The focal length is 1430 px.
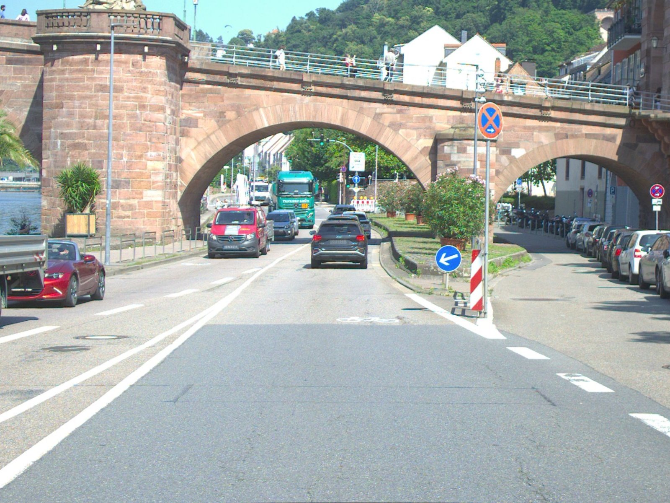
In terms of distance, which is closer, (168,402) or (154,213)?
(168,402)

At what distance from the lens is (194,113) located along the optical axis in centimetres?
6530

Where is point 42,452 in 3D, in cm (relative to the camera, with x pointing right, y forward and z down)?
(-194, 954, 132)

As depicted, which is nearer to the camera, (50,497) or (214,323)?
(50,497)

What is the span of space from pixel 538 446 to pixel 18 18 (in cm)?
5895

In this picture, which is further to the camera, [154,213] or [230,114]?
[230,114]

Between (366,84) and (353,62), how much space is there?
3.77 feet

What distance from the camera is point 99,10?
59.8 metres

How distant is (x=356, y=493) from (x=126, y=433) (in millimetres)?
2878

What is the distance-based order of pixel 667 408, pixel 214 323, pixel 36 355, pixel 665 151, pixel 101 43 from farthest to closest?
pixel 665 151
pixel 101 43
pixel 214 323
pixel 36 355
pixel 667 408

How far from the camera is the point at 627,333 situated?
2046 cm

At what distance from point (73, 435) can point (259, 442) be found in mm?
1373

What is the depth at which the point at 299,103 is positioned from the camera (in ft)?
213

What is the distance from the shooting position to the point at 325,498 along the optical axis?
26.3ft

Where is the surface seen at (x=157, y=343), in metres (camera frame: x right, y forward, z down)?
(-2.24, 18.13, 1.15)

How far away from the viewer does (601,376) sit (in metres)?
14.6

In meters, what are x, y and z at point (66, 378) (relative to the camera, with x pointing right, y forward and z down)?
(-2.63, 14.11, 1.24)

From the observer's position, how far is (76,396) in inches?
500

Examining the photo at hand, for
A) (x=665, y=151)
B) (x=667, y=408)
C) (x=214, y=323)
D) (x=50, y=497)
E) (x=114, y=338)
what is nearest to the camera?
(x=50, y=497)

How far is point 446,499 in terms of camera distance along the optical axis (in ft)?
26.4

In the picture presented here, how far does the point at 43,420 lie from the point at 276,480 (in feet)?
10.5

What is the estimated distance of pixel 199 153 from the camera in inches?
2575

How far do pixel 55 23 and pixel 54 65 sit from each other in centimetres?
483
